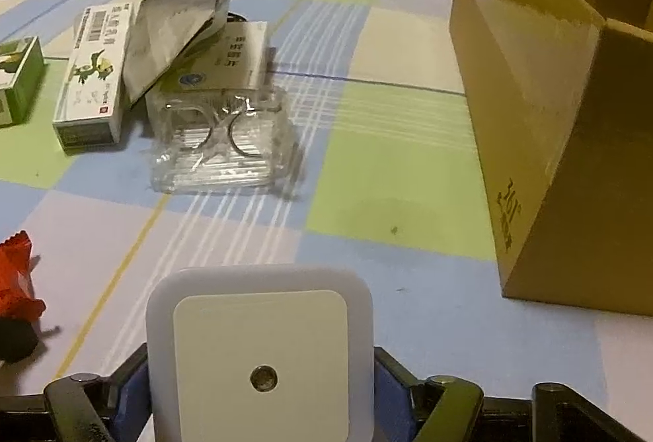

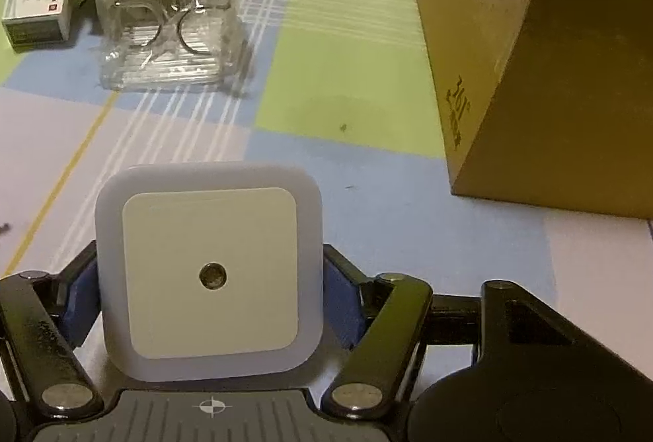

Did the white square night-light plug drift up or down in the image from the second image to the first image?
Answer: down
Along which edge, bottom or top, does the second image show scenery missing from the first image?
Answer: bottom
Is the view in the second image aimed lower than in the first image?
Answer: yes
